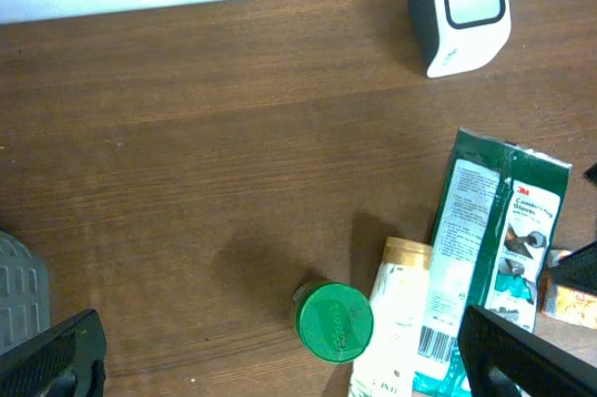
(1) Suppose a hand presses on the camera-view left side of the packet at (506, 181) and shoves it sideways; will the packet at (506, 181) go toward the gripper or away from the gripper?
Solution: away from the gripper
(2) Which half of the frame is the better place to drop a tool that must not touch the packet at (506, 181), right or left?
Solution: left
